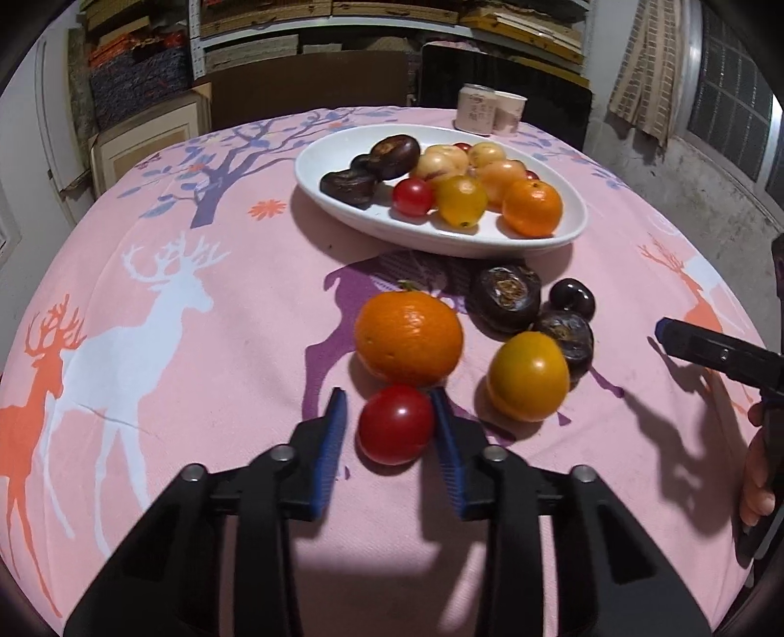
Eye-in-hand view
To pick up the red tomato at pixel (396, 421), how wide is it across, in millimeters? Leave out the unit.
27
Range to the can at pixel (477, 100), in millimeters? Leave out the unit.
372
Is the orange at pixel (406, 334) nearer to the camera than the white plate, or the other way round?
orange
